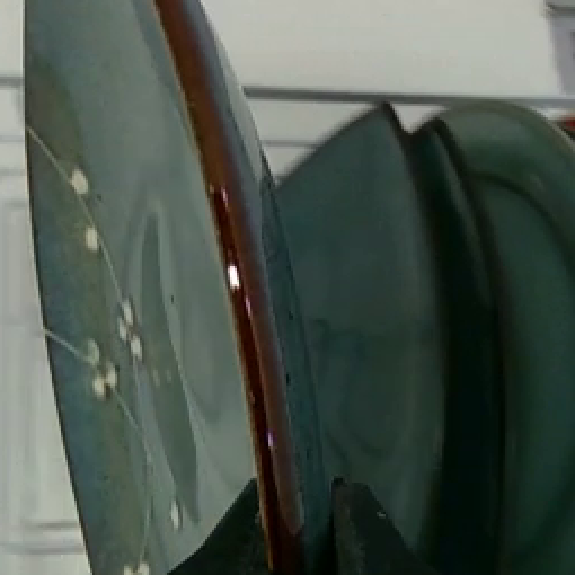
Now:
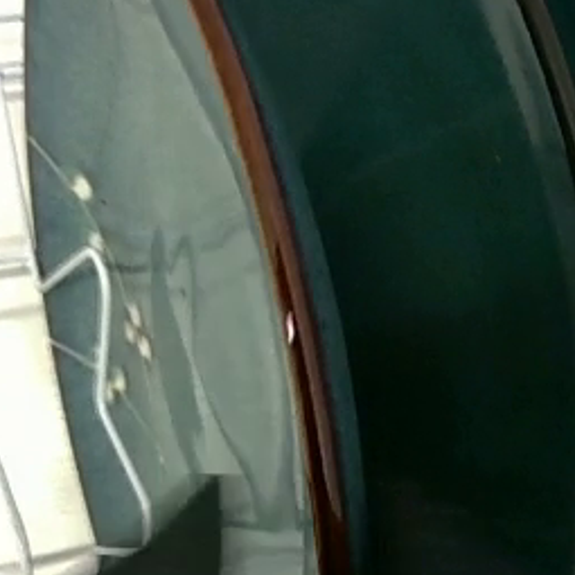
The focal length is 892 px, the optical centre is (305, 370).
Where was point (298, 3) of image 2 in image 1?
[322, 189]
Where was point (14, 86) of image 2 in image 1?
hidden
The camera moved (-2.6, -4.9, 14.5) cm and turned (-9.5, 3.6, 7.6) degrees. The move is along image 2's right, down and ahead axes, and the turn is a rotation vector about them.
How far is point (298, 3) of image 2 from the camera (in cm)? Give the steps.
In image 1: (322, 189)
Lens distortion: small
Without the rotation = (322, 189) rotated by (9.5, -3.6, -7.6) degrees = (230, 31)
Parallax in x = 230 - 298 = -68 px
Pixels from centre = 230 - 305 = -75 px
Depth = (focal length * move right - pixels from centre * move ahead) / parallax = (892 * (-2.6) - (-75) * 14.5) / (-68) = (-2319.2 - (-1087.5)) / (-68) = -1231.7 / (-68) = 18.1 cm
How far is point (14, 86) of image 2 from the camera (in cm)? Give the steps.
In image 1: hidden, so can't triangulate
Depth ≈ 31.1 cm
